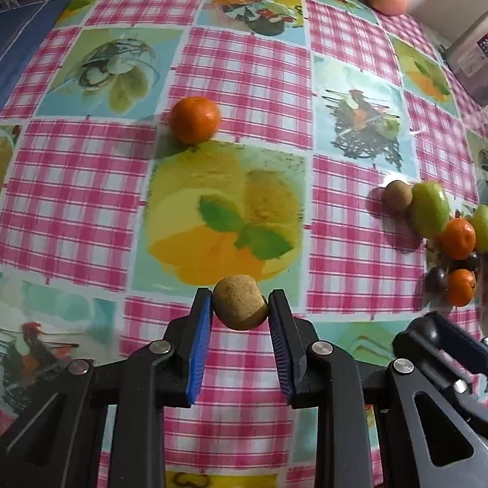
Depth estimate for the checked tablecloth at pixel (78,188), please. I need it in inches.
6.8

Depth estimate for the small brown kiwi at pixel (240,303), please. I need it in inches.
4.2

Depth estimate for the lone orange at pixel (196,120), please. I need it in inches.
6.5

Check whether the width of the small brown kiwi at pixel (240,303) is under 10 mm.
no

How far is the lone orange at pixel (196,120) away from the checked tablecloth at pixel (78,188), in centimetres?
9.8

